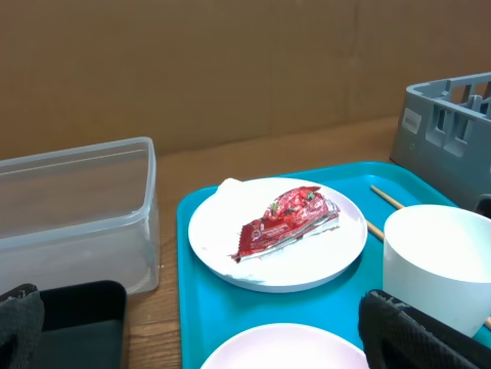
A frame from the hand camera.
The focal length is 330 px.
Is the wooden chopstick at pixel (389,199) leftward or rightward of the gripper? right
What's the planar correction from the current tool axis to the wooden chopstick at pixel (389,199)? right 223 mm, down 116 mm
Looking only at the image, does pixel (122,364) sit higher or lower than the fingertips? lower
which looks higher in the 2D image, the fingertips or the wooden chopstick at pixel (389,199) the wooden chopstick at pixel (389,199)
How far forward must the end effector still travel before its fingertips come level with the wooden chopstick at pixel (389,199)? around 276 mm
